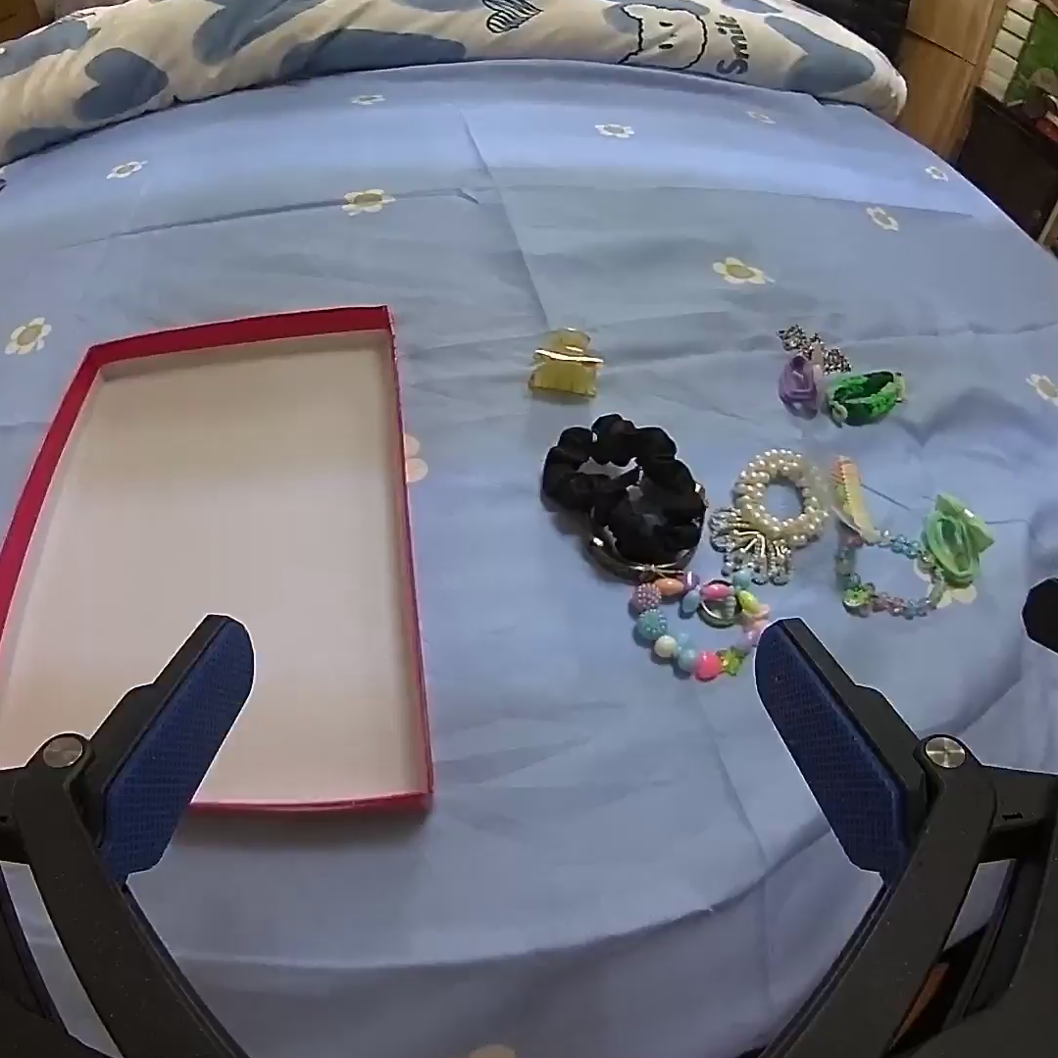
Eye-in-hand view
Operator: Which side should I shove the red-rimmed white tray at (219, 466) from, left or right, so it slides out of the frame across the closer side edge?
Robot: Right.
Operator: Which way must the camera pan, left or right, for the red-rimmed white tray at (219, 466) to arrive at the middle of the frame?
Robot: Left.
